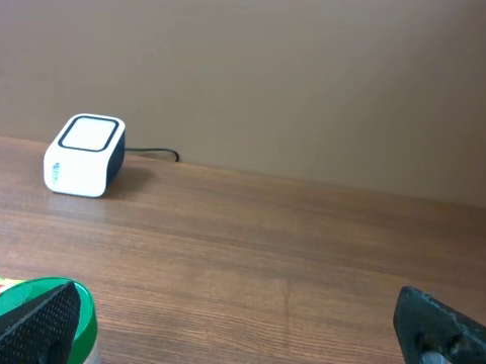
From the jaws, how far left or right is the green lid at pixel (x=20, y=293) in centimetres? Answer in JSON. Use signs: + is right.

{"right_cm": -13.6}

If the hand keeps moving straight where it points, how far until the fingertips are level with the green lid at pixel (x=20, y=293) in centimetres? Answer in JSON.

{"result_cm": 8.3}

